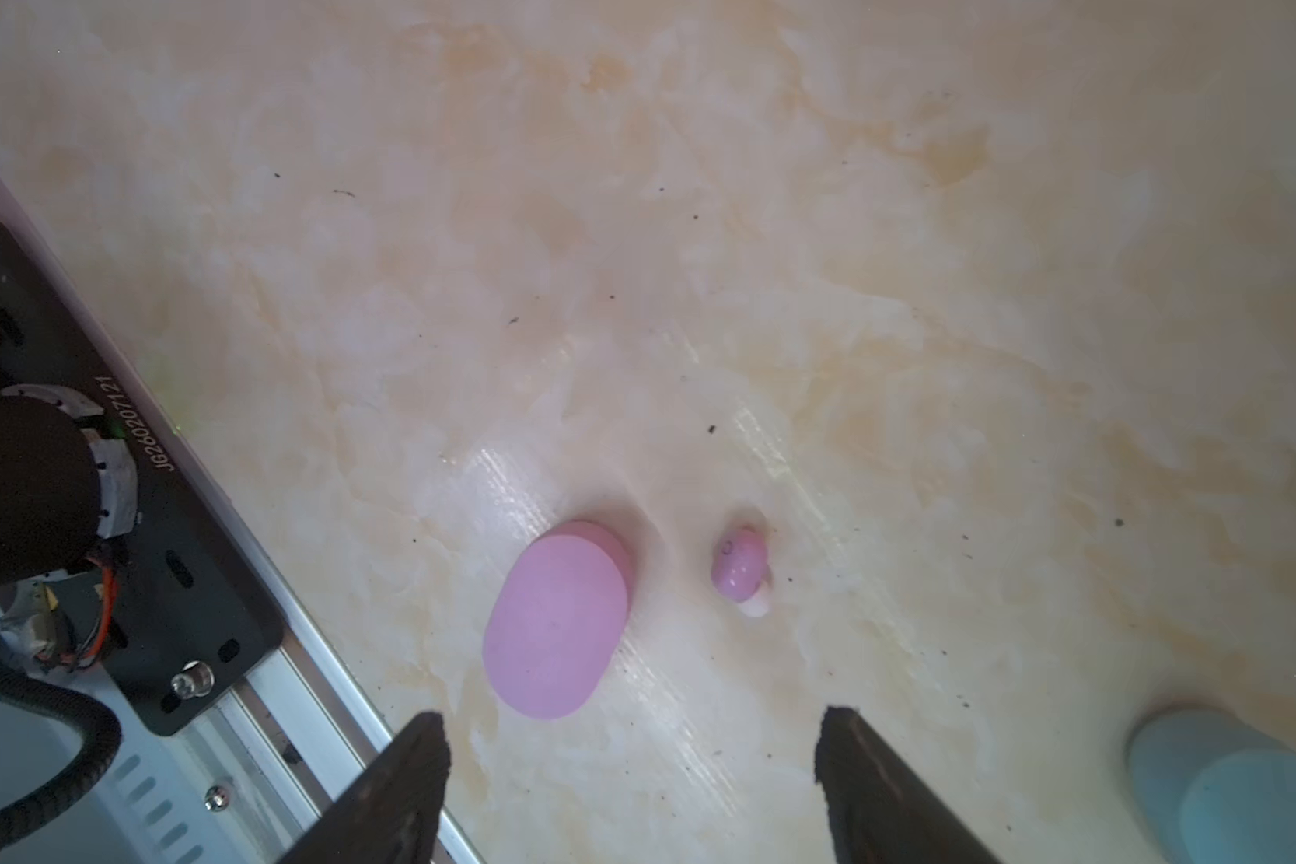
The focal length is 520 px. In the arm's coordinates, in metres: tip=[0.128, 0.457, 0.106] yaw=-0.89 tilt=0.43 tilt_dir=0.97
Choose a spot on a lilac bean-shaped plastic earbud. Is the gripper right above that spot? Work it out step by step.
Lilac bean-shaped plastic earbud: at (739, 571)
Where the gripper would land: (664, 585)
Error right in the picture ≈ 0.025 m
Error up in the picture ≈ 0.010 m
Picture right, in the arm's axes = (cos(yaw), sin(yaw)) = (cos(-0.89), sin(-0.89)) = (0.629, -0.777)
Picture up, in the arm's axes = (-sin(yaw), cos(yaw)) = (0.777, 0.629)
Move = error right × picture right + error up × picture up = 0.025 × (0.629, -0.777) + 0.010 × (0.777, 0.629) = (0.023, -0.013) m
Target = tip + move = (0.128, 0.457) + (0.023, -0.013) = (0.151, 0.444) m
Distance to move = √(0.023² + (-0.013)²) = 0.026 m
Lined up (within 0.02 m)? 0.026 ≥ 0.02, so no
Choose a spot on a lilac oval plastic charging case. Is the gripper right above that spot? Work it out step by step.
Lilac oval plastic charging case: at (557, 622)
Where the gripper would land: (664, 585)
Error right in the picture ≈ -0.032 m
Error up in the picture ≈ -0.005 m
Picture right, in the arm's axes = (cos(yaw), sin(yaw)) = (cos(-0.89), sin(-0.89)) = (0.629, -0.777)
Picture up, in the arm's axes = (-sin(yaw), cos(yaw)) = (0.777, 0.629)
Move = error right × picture right + error up × picture up = -0.032 × (0.629, -0.777) + (-0.005) × (0.777, 0.629) = (-0.024, 0.022) m
Target = tip + move = (0.128, 0.457) + (-0.024, 0.022) = (0.104, 0.479) m
Distance to move = √((-0.024)² + 0.022²) = 0.033 m
Lined up (within 0.02 m)? 0.033 ≥ 0.02, so no
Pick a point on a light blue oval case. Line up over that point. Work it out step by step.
Light blue oval case: at (1243, 810)
Where the gripper would land: (664, 585)
Error right in the picture ≈ 0.161 m
Error up in the picture ≈ -0.044 m
Picture right, in the arm's axes = (cos(yaw), sin(yaw)) = (cos(-0.89), sin(-0.89)) = (0.629, -0.777)
Picture up, in the arm's axes = (-sin(yaw), cos(yaw)) = (0.777, 0.629)
Move = error right × picture right + error up × picture up = 0.161 × (0.629, -0.777) + (-0.044) × (0.777, 0.629) = (0.067, -0.153) m
Target = tip + move = (0.128, 0.457) + (0.067, -0.153) = (0.195, 0.304) m
Distance to move = √(0.067² + (-0.153)²) = 0.167 m
Lined up before the move (within 0.02 m)? 0.167 ≥ 0.02, so no
